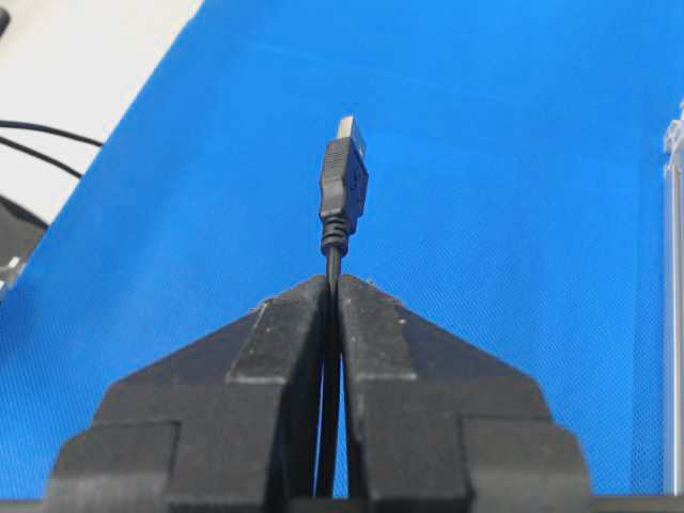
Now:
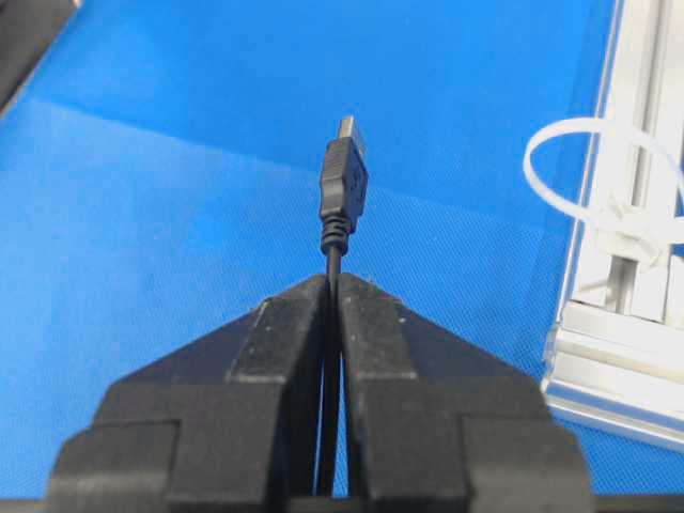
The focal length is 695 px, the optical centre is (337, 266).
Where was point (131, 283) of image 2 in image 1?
out of view
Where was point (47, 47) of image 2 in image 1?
out of view
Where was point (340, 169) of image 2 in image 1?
moved
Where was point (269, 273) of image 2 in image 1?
out of view
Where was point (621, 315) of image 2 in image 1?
out of view
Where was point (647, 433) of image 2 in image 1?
out of view
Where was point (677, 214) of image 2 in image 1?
out of view
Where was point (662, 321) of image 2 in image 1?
out of view
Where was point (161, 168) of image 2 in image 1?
out of view
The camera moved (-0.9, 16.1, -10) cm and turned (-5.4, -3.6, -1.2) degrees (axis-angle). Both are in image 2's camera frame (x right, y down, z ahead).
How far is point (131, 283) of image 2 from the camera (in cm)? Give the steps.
In image 1: out of view, so can't triangulate
Estimated depth ≈ 26.1 cm
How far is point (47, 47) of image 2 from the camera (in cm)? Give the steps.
In image 1: out of view, so can't triangulate
Estimated depth ≈ 32.8 cm
